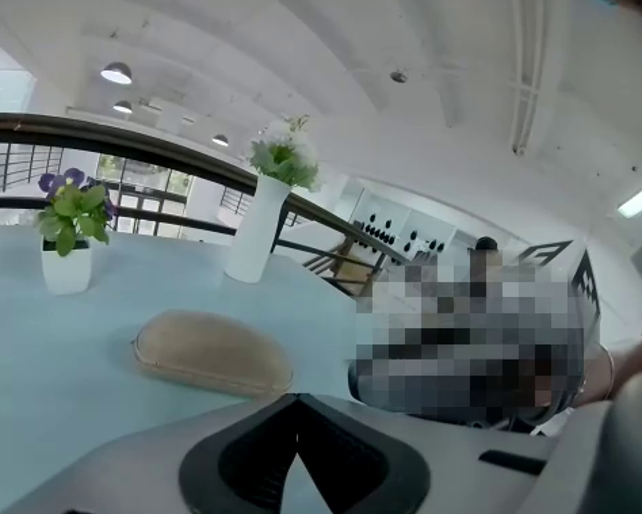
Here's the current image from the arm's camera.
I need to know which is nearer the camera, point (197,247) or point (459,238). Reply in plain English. Of point (197,247) and point (459,238), nearest the camera position is point (197,247).
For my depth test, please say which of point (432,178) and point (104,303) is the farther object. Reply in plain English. Seen from the camera, of point (432,178) and point (104,303) the further one is point (432,178).
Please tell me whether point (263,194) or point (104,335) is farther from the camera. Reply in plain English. In this photo, of point (263,194) and point (104,335), the more distant one is point (263,194).
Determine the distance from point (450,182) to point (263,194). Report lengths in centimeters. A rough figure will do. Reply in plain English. Point (450,182) and point (263,194) sit about 412 centimetres from each other.
